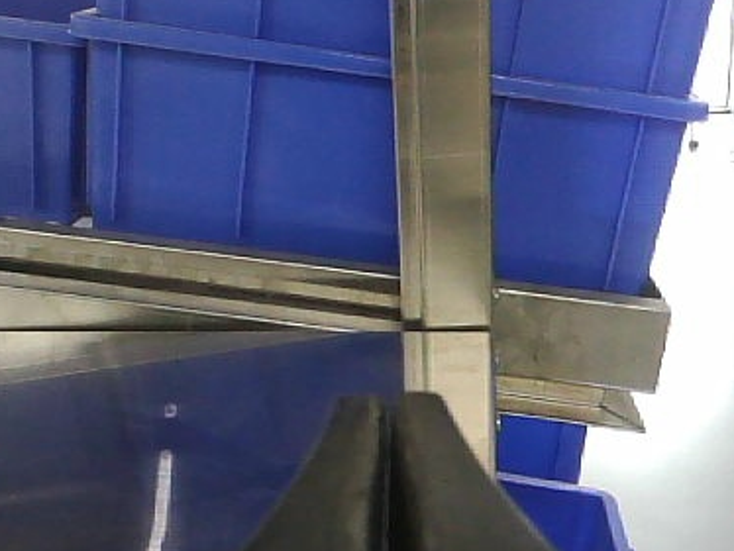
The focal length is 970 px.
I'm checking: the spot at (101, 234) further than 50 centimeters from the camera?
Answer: yes
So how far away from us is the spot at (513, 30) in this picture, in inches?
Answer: about 26.9 inches
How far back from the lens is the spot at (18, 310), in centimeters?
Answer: about 69.4 centimeters
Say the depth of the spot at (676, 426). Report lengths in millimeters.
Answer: about 2265 millimeters
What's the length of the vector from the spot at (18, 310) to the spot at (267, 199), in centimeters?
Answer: about 19.6 centimeters
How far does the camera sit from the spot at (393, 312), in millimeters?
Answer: about 713 millimeters
